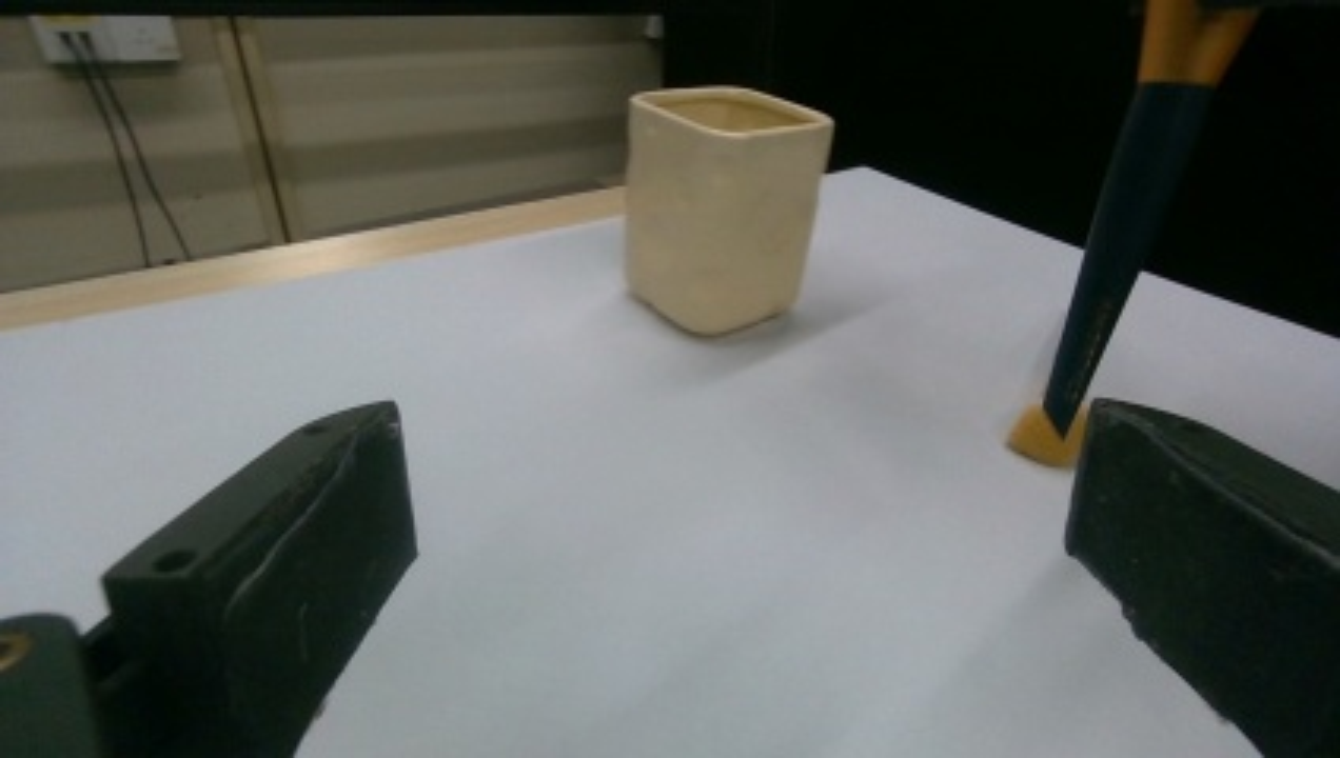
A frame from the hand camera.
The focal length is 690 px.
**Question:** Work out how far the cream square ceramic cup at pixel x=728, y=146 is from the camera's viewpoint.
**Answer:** Approximately 30.1 centimetres.

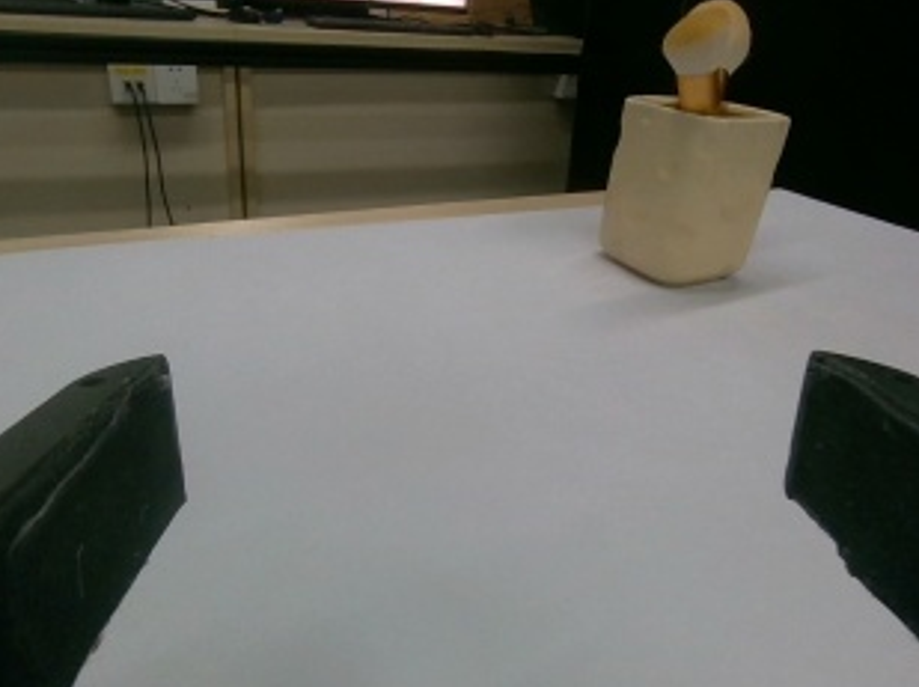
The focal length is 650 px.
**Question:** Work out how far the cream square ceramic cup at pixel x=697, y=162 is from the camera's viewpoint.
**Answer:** Approximately 38.3 centimetres.

